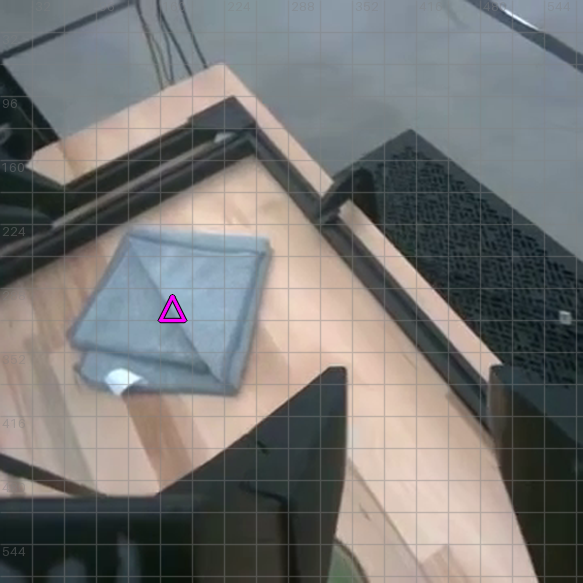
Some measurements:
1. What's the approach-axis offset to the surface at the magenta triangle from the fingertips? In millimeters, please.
Ignoring sideways offset, the surface at the magenta triangle is ahead of the fingertips along the approach axis by 333 mm.
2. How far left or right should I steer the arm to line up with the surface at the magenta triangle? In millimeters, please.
The lateral move that lines the hand up with the surface at the magenta triangle is 183 mm to the left.
